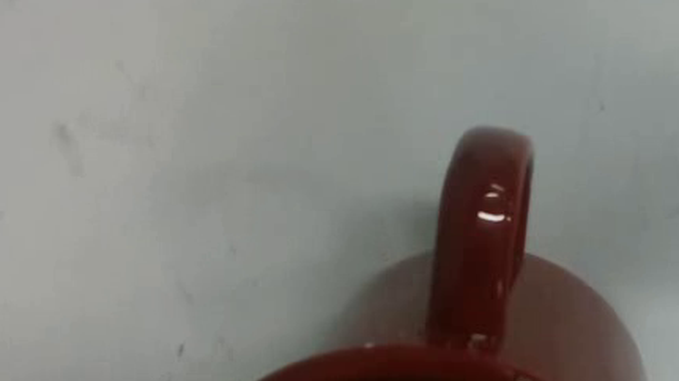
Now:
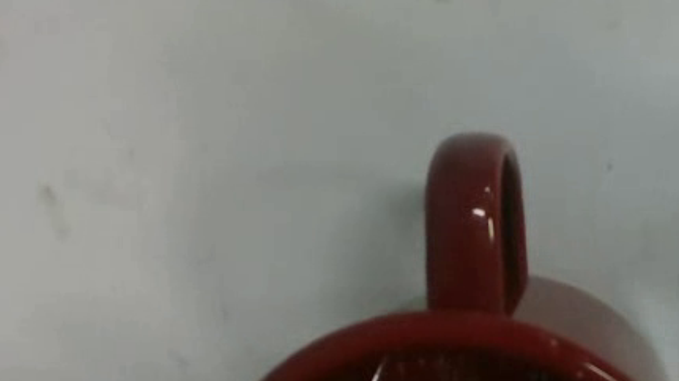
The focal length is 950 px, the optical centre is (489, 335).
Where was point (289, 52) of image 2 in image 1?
out of view
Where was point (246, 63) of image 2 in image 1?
[254, 7]
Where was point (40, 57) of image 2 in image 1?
[56, 0]
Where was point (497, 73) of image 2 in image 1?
[494, 17]
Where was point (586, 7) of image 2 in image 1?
out of view
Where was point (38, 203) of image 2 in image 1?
[52, 143]
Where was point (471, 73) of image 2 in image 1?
[470, 17]
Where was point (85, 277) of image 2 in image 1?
[97, 215]
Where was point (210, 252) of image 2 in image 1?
[217, 191]
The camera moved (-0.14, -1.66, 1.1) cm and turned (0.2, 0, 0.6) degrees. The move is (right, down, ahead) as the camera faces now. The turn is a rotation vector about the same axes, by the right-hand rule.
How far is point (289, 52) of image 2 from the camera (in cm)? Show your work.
In image 1: out of view, so can't triangulate
Estimated depth ≈ 24.4 cm
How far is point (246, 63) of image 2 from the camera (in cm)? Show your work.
In image 1: (254, 7)
Lens distortion: small
Without the rotation = (254, 7) rotated by (-0.2, 0, -0.6) degrees = (251, 13)
Parallax in y = 13 - 63 = -50 px
Pixels from centre = 13 - 335 = -322 px
Depth = (focal length × move down - pixels from centre × move ahead) / parallax = (950 × (-1.66) - (-322) × 1.1) / (-50) = (-1577 - (-354.2)) / (-50) = -1222.8 / (-50) = 24.5 cm
